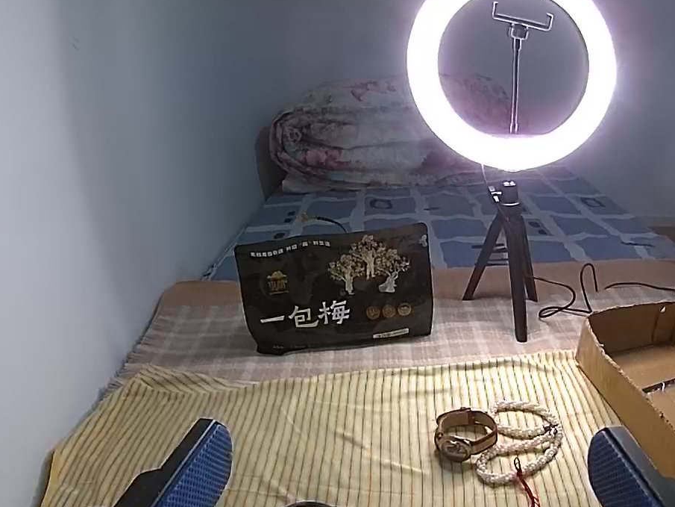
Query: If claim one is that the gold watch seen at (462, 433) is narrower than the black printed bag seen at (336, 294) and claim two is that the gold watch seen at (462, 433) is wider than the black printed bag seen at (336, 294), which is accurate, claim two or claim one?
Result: Claim one
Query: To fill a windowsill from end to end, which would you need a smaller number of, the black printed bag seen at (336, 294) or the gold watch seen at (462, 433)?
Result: The black printed bag
